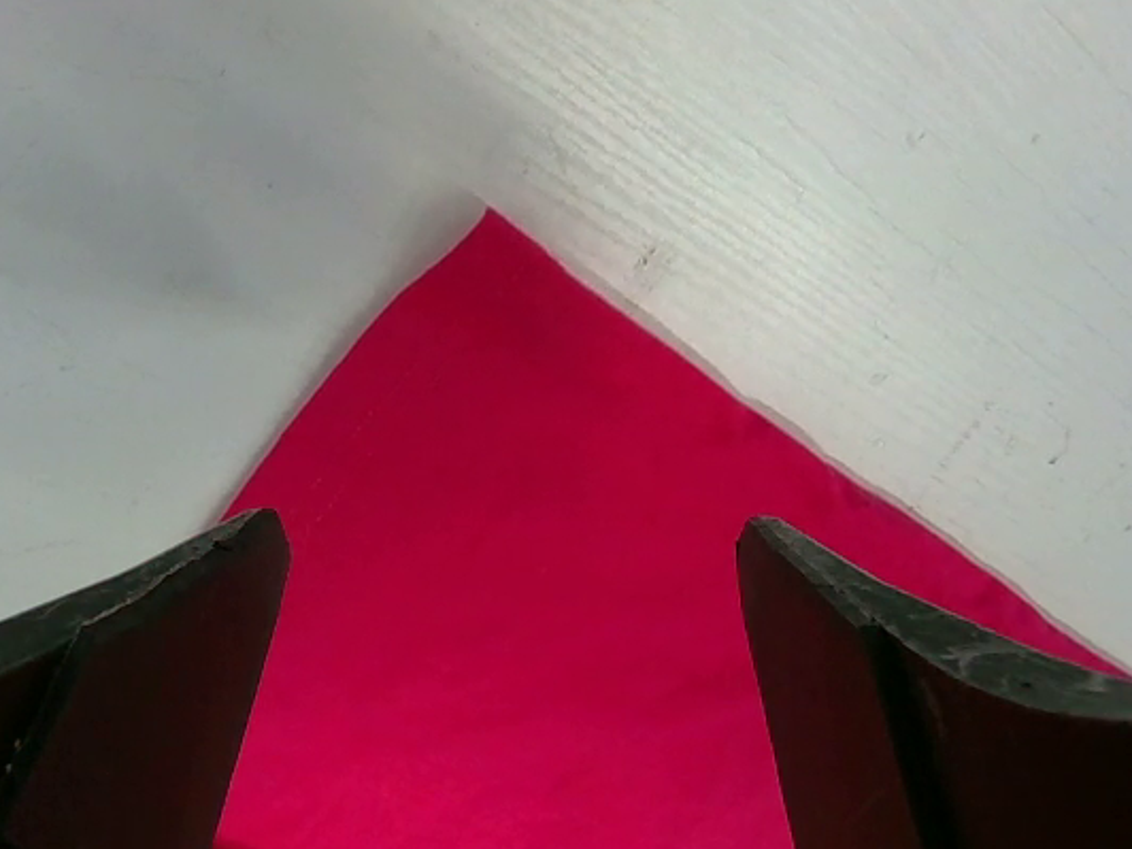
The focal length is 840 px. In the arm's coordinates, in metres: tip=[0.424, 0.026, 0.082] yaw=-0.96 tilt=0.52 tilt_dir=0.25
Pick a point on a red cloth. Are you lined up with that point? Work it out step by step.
Red cloth: at (507, 735)
Going straight down, the gripper lands at: (466, 410)
Gap right in the image ≈ 0.009 m
Gap up in the image ≈ -0.108 m
Image right, in the arm's axes = (cos(yaw), sin(yaw)) = (cos(-0.96), sin(-0.96)) = (0.574, -0.819)
Image up, in the arm's axes = (-sin(yaw), cos(yaw)) = (0.819, 0.574)
Move = gap right × image right + gap up × image up = 0.009 × (0.574, -0.819) + (-0.108) × (0.819, 0.574) = (-0.083, -0.069) m
Target = tip + move = (0.424, 0.026) + (-0.083, -0.069) = (0.341, -0.043) m
Distance to move = √((-0.083)² + (-0.069)²) = 0.108 m
Lined up (within 0.02 m)? 0.108 ≥ 0.02, so no
